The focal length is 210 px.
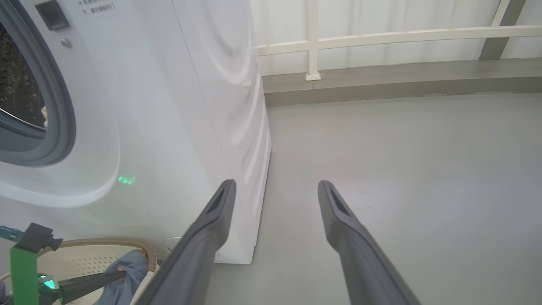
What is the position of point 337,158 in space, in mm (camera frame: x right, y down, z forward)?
(220, -39, 705)

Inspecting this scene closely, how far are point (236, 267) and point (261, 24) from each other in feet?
3.38

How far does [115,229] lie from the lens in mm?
391

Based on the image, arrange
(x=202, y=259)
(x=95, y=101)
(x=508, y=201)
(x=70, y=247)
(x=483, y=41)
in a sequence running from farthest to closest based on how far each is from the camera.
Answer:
(x=483, y=41)
(x=508, y=201)
(x=70, y=247)
(x=95, y=101)
(x=202, y=259)

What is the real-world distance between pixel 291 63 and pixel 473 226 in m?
1.02

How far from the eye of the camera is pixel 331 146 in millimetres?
752

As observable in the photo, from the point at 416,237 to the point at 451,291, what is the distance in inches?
4.61

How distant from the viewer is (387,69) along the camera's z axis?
3.427 ft

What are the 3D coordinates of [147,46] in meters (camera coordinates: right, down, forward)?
(-0.104, -0.103, 0.171)

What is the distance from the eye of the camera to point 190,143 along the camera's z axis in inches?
9.18

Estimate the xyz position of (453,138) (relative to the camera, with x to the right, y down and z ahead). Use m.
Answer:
(0.614, -0.108, 0.697)

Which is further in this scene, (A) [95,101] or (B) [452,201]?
(B) [452,201]

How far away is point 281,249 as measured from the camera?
1.603ft

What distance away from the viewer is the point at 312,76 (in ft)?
3.50

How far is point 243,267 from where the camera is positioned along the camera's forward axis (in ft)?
1.54

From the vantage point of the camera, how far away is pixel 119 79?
19.1cm

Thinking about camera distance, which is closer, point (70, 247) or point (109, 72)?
point (109, 72)

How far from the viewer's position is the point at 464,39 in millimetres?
976

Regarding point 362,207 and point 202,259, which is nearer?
point 202,259

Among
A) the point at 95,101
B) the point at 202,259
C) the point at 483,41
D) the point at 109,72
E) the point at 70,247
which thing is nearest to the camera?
the point at 202,259

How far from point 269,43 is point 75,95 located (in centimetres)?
97.9

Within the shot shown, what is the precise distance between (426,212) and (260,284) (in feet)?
1.41

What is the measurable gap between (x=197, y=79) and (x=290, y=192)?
43.9 cm
